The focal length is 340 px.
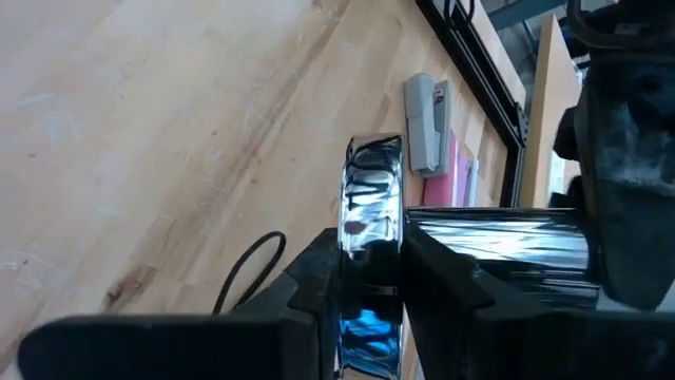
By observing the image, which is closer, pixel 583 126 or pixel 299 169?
pixel 583 126

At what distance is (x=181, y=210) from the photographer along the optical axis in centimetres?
22.1

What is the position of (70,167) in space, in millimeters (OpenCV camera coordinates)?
(-145, -12, 183)

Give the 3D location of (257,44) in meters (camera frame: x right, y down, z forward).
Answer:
(-0.064, -0.116, 0.273)

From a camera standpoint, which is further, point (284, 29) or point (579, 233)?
point (284, 29)

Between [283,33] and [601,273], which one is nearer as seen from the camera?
[601,273]

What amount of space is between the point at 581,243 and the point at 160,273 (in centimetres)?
21.6

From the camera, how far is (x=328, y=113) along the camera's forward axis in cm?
31.8

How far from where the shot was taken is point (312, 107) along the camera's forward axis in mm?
306

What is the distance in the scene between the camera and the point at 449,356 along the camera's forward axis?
0.227 ft

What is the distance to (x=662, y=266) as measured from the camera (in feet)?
0.31

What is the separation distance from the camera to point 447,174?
1.294ft

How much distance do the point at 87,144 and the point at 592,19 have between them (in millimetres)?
242

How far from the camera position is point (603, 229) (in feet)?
0.32

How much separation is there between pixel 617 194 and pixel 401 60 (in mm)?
346

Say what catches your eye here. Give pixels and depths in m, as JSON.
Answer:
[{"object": "socket", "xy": [371, 190], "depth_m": 0.094}]

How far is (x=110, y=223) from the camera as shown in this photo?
0.634 ft

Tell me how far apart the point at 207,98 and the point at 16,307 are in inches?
6.16
